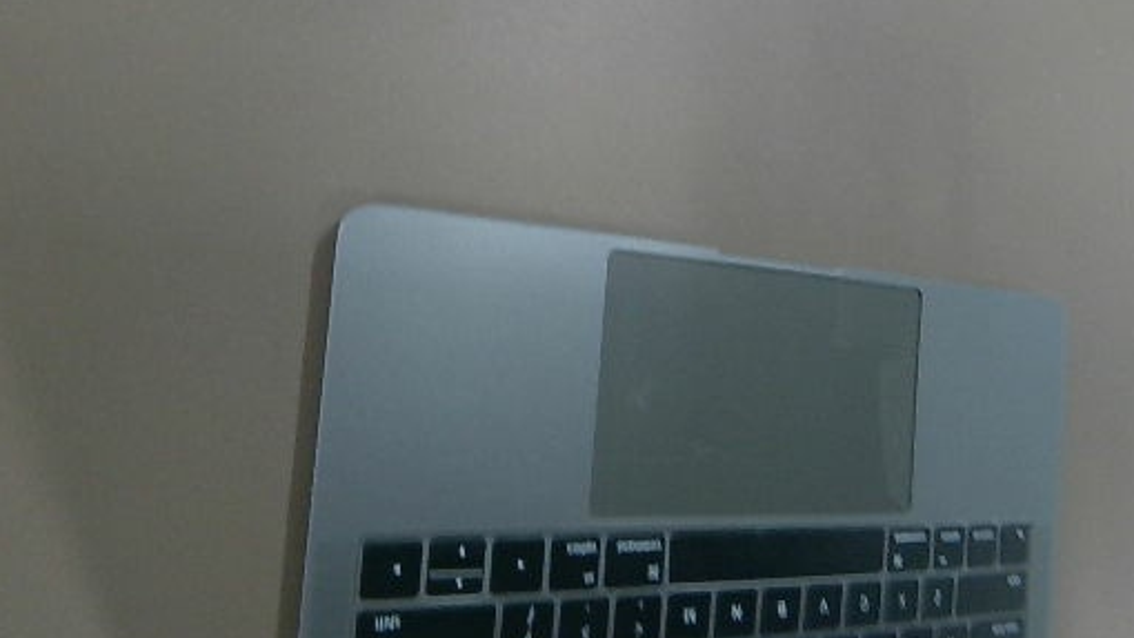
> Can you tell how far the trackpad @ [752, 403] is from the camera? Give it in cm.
About 35.7 cm.
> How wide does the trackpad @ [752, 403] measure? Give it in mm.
I'd estimate 86 mm.
